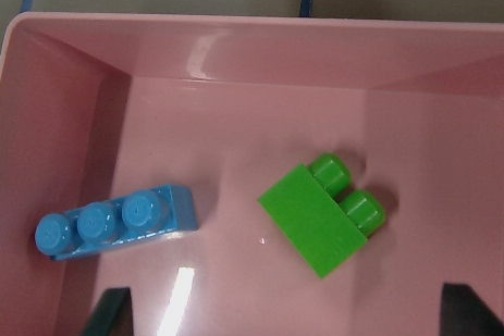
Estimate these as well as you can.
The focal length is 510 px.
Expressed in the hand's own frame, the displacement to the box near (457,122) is 13.0 centimeters to the right, 3.2 centimeters up and 18.5 centimeters forward.
